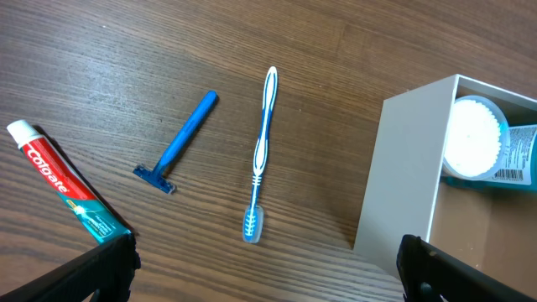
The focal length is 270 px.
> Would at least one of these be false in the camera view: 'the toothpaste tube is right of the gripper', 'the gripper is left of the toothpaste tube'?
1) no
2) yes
2
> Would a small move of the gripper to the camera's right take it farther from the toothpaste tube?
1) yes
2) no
1
